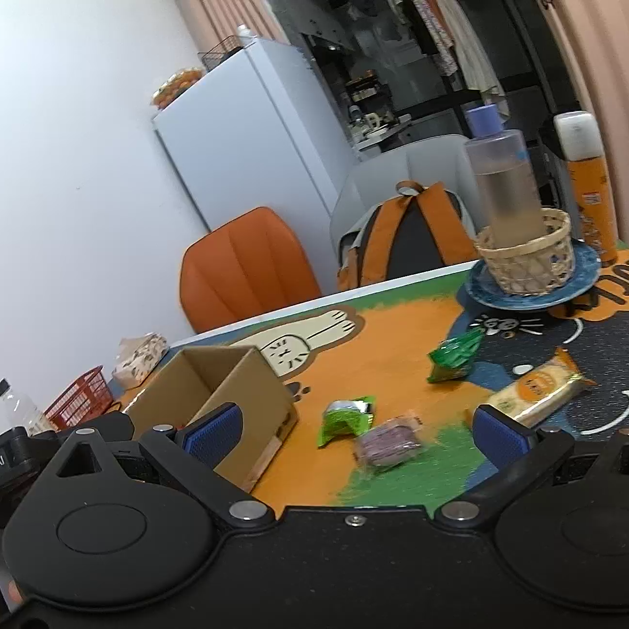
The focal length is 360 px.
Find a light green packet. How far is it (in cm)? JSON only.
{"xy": [345, 421], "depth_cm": 31.9}
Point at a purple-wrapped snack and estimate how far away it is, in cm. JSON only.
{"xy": [389, 441], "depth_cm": 27.9}
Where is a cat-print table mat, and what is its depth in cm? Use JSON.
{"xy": [394, 339], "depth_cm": 44.4}
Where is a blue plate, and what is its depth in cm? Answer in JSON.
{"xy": [486, 291], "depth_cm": 38.7}
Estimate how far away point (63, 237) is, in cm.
78.3
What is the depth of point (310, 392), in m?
0.42
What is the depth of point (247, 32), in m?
1.09
